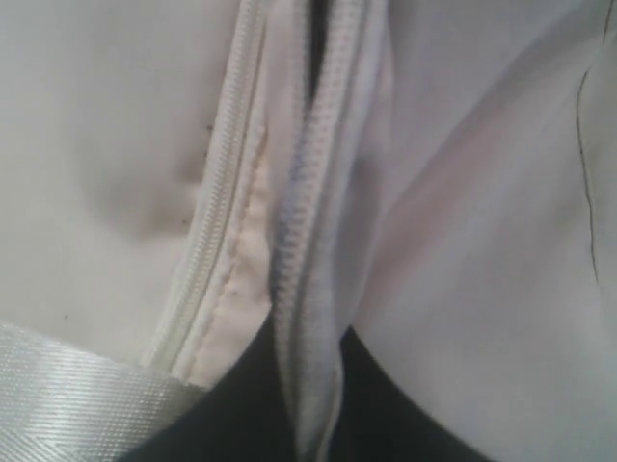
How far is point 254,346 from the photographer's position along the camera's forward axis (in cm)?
9.1

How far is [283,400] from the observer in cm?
7.4

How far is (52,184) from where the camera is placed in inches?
6.00

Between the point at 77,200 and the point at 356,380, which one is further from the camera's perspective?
the point at 77,200

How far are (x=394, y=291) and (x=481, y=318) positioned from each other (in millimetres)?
43

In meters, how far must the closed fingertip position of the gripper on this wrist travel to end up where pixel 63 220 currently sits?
0.088

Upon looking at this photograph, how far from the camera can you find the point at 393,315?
0.598 ft

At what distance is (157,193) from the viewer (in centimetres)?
15.7

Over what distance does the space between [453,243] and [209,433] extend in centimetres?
14.7

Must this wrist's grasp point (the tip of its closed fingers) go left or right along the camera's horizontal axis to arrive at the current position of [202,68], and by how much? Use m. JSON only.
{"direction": "left", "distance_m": 0.035}

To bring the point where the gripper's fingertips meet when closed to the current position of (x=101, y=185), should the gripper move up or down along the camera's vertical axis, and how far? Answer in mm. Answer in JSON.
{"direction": "up", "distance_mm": 40}

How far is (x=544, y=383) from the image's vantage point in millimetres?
204

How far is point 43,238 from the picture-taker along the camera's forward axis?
5.89 inches

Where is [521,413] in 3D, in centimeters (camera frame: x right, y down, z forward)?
(9.0, 8.6, 20.2)

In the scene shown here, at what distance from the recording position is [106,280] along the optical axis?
5.98 inches

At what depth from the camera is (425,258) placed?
0.187 metres

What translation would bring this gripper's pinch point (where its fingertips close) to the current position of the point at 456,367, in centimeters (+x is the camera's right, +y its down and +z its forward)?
(6.1, 3.2, 7.2)

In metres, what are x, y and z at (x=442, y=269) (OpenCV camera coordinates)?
(0.053, 0.024, 0.189)

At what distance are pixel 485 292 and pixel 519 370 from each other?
1.46 inches

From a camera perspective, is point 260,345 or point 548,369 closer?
point 260,345

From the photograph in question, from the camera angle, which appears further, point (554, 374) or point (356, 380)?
point (554, 374)

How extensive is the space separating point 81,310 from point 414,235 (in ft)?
0.394

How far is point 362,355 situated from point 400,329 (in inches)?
3.88

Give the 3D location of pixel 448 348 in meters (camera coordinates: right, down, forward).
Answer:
(0.057, 0.056, 0.191)

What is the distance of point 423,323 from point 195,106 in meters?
0.118
